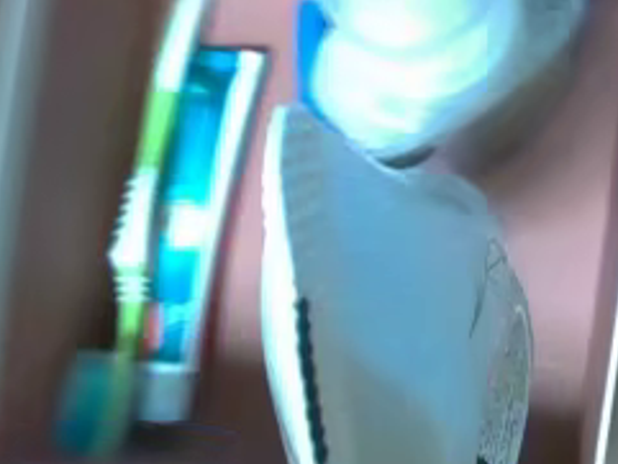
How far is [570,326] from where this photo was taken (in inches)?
11.57

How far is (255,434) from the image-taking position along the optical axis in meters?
0.326

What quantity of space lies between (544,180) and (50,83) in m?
0.174

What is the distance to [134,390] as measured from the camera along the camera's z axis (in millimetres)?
321

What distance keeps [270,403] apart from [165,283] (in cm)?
6.1

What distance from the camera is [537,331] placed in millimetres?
297

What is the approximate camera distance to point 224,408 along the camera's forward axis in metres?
0.331

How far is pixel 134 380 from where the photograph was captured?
321mm

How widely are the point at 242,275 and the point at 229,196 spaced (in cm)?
3.1

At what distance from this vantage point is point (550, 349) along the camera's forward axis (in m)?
0.296

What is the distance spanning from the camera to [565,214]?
29.6 centimetres

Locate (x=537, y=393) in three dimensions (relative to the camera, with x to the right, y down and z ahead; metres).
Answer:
(0.083, 0.059, 0.297)

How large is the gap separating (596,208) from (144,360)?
0.177 metres

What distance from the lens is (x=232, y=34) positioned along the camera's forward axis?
33.1 cm

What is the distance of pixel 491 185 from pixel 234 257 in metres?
0.104

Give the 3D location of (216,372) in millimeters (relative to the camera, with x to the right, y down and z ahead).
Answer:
(-35, 55, 332)

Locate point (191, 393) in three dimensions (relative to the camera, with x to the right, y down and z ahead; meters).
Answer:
(-0.045, 0.063, 0.330)
